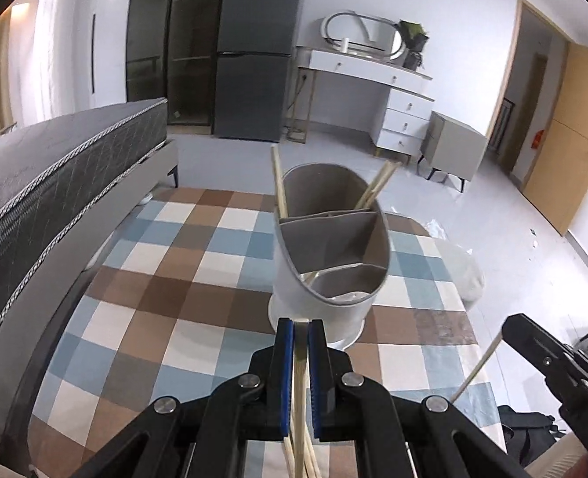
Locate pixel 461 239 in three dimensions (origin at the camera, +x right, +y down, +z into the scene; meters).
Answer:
(0.863, -0.016, 1.210)

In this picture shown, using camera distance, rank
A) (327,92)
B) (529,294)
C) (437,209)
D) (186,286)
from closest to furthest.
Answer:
1. (186,286)
2. (529,294)
3. (437,209)
4. (327,92)

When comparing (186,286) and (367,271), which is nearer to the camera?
(367,271)

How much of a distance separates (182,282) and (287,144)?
5.475ft

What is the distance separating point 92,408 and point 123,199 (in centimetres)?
75.8

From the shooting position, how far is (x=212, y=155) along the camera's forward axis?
157.4 cm

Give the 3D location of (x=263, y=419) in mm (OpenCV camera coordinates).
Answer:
(-9, 49, 62)

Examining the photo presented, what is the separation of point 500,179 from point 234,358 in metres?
3.341

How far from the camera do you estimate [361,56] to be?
56.75 inches

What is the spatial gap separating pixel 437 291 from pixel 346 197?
248 mm

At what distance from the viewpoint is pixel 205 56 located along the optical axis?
1519 mm

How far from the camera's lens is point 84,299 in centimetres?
29.2

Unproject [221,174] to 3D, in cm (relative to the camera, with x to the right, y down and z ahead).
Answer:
(-38.4, -34.8, 138.7)

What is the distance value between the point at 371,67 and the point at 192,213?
1.620 metres

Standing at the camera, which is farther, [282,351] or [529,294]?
[529,294]

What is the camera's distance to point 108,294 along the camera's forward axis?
1.011ft

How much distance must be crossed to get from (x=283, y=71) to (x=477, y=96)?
1.710 m

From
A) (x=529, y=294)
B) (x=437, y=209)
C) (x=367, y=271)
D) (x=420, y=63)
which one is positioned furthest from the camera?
(x=420, y=63)

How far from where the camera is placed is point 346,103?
2.081m

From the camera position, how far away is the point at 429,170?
74.83 inches

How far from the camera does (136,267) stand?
35.5 centimetres

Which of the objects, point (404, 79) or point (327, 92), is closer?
point (404, 79)

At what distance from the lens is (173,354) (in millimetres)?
263
